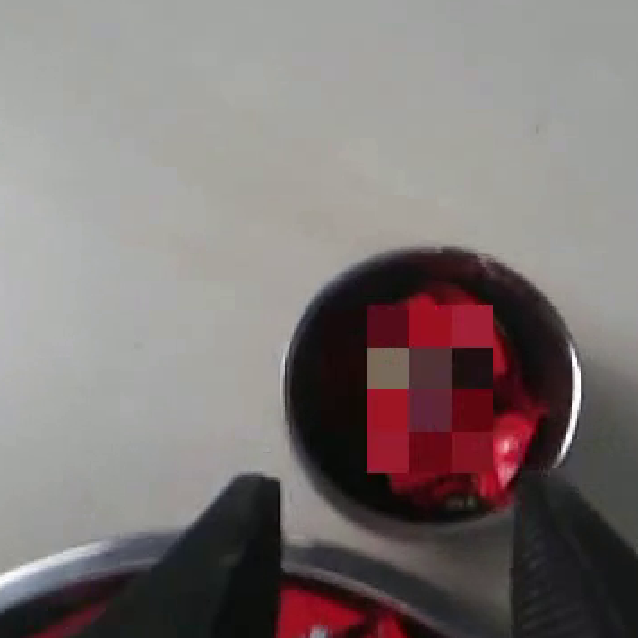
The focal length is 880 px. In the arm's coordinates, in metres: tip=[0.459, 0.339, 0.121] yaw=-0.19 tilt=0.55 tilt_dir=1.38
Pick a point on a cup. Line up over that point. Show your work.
Cup: pixel (305, 431)
Spot straight below the gripper: (395, 511)
Offset right in the picture ≈ -0.021 m
Offset up in the picture ≈ 0.017 m
Picture right, in the arm's axes = (cos(yaw), sin(yaw)) = (cos(-0.19), sin(-0.19)) = (0.982, -0.189)
Picture up, in the arm's axes = (-sin(yaw), cos(yaw)) = (0.189, 0.982)
Move = offset right × picture right + offset up × picture up = -0.021 × (0.982, -0.189) + 0.017 × (0.189, 0.982) = (-0.017, 0.021) m
Target = tip + move = (0.459, 0.339) + (-0.017, 0.021) = (0.442, 0.360) m
Distance to move = √((-0.017)² + 0.021²) = 0.027 m
Lined up before the move (within 0.02 m)? 0.027 ≥ 0.02, so no
